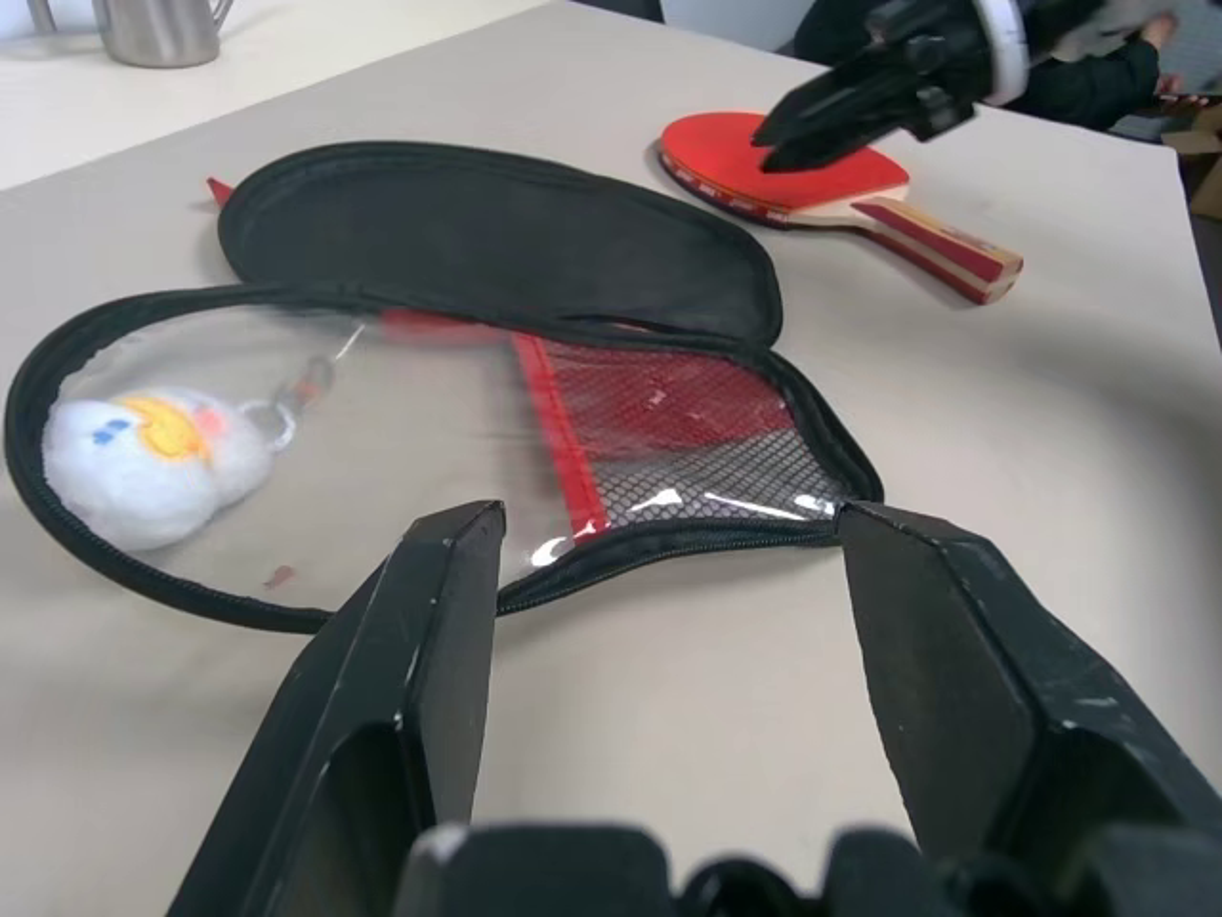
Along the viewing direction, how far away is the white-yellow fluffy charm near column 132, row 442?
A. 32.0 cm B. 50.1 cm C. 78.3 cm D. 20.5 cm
D

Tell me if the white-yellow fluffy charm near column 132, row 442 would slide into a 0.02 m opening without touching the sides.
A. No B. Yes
A

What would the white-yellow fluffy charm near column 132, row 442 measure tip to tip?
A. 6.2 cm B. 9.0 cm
A

